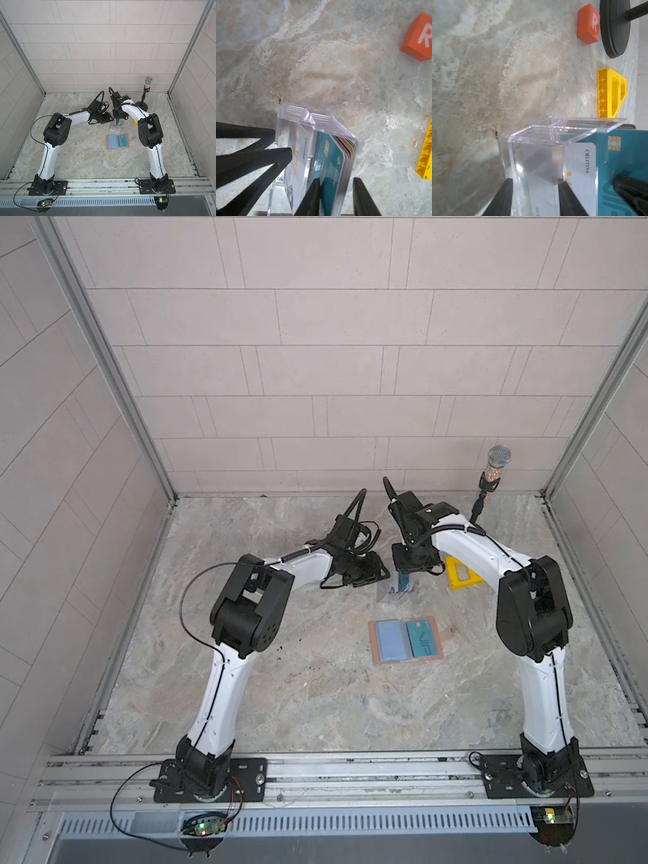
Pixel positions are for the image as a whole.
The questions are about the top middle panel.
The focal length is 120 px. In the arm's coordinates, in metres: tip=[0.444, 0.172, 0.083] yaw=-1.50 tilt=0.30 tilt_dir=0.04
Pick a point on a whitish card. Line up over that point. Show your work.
Whitish card: at (299, 149)
Going straight down, the gripper lands at: (335, 185)
Error right in the image ~ -0.036 m
Error up in the image ~ 0.016 m
Image right, in the arm's axes = (cos(yaw), sin(yaw)) = (cos(-1.50), sin(-1.50)) = (0.071, -0.997)
Image up, in the arm's axes = (-sin(yaw), cos(yaw)) = (0.997, 0.071)
Move = error right * image right + error up * image up = -0.036 * (0.071, -0.997) + 0.016 * (0.997, 0.071) = (0.013, 0.037) m
Target = tip + move = (0.444, 0.172) + (0.013, 0.037) = (0.457, 0.209) m
Length of the move = sqrt(0.013**2 + 0.037**2) = 0.039 m
Lined up before the move (within 0.02 m)? 0.039 >= 0.02, so no
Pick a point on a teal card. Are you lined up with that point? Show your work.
Teal card: at (333, 162)
Going straight down, the gripper lands at: (335, 185)
Error right in the image ~ -0.003 m
Error up in the image ~ 0.021 m
Image right, in the arm's axes = (cos(yaw), sin(yaw)) = (cos(-1.50), sin(-1.50)) = (0.071, -0.997)
Image up, in the arm's axes = (-sin(yaw), cos(yaw)) = (0.997, 0.071)
Move = error right * image right + error up * image up = -0.003 * (0.071, -0.997) + 0.021 * (0.997, 0.071) = (0.021, 0.004) m
Target = tip + move = (0.444, 0.172) + (0.021, 0.004) = (0.465, 0.176) m
Length of the move = sqrt(0.021**2 + 0.004**2) = 0.021 m
Lined up (within 0.02 m)? 0.021 >= 0.02, so no
